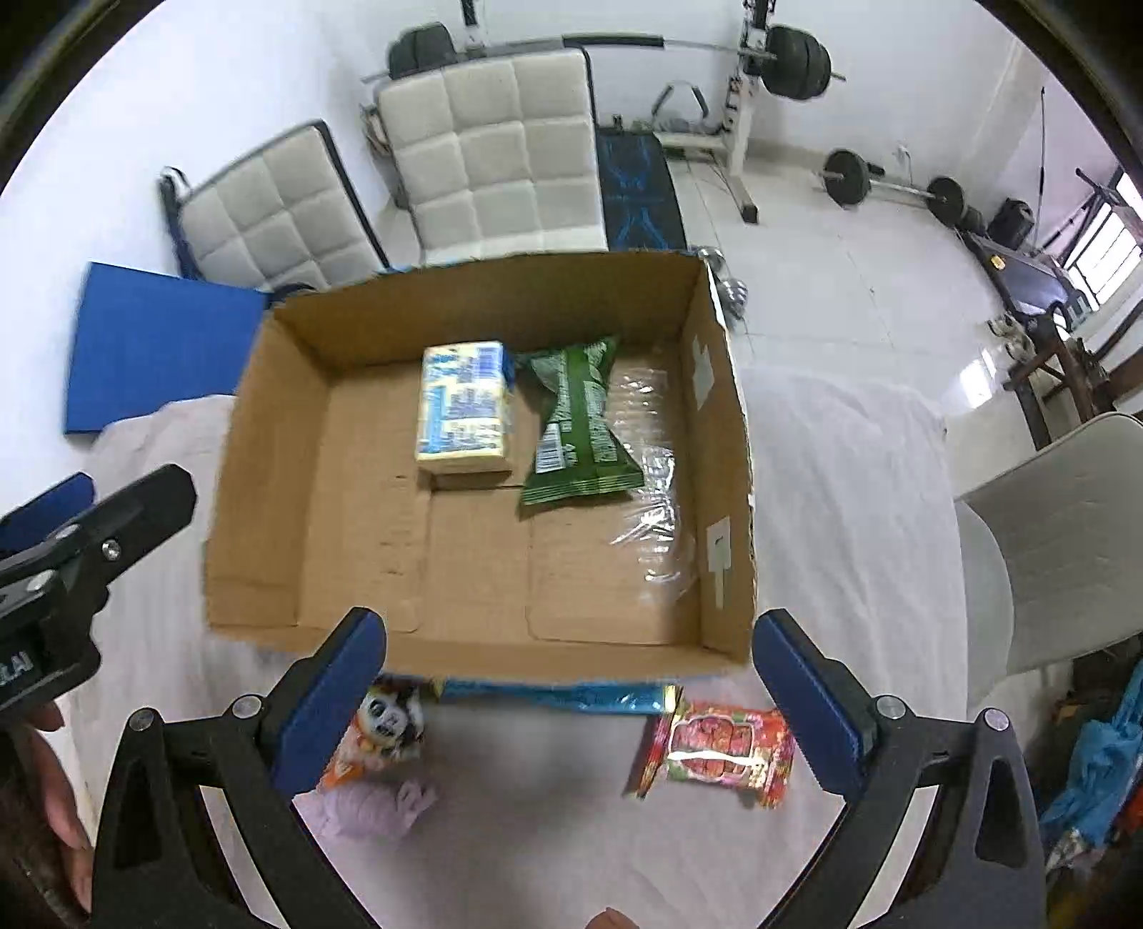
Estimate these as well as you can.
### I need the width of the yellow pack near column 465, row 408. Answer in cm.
My estimate is 6.7 cm.

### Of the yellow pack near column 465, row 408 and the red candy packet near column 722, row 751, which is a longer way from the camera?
That's the yellow pack.

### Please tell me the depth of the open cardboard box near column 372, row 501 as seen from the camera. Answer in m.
Somewhere near 0.313 m.

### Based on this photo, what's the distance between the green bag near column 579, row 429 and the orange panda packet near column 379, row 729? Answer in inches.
Around 9.9 in.

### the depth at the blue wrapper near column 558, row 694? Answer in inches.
Approximately 10.5 in.

